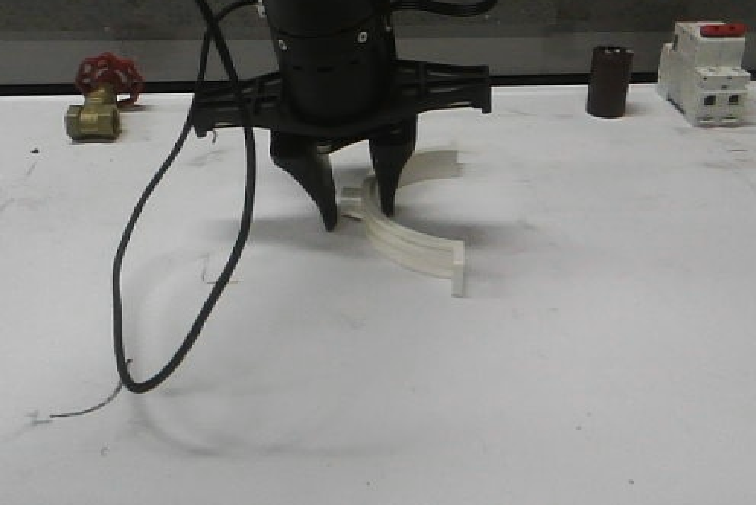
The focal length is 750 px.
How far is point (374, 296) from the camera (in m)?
0.391
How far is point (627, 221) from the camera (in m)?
0.456
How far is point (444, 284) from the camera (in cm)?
39.8
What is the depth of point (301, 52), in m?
0.359
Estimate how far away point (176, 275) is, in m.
0.410
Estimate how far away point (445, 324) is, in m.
0.368
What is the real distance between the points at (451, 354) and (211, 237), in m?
0.169
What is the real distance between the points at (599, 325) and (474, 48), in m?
0.337
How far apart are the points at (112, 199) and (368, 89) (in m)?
0.212
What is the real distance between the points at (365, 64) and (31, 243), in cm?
23.1
